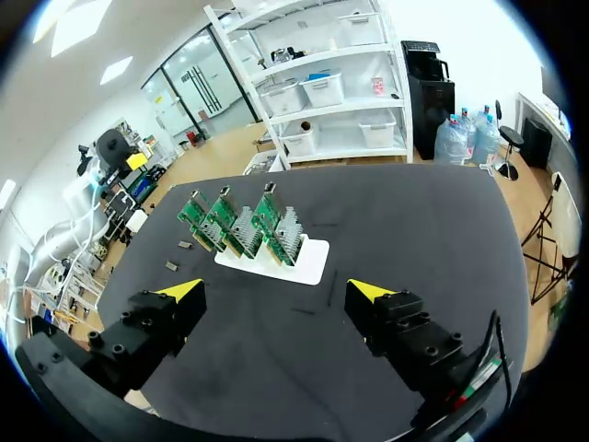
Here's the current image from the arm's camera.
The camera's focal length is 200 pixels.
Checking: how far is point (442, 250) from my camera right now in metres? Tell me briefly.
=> Looks like 0.222 metres.
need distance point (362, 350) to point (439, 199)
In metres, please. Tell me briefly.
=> Somewhere around 0.294 metres.
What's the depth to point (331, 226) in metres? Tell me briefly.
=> Roughly 0.341 metres.
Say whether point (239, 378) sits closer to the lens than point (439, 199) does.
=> Yes
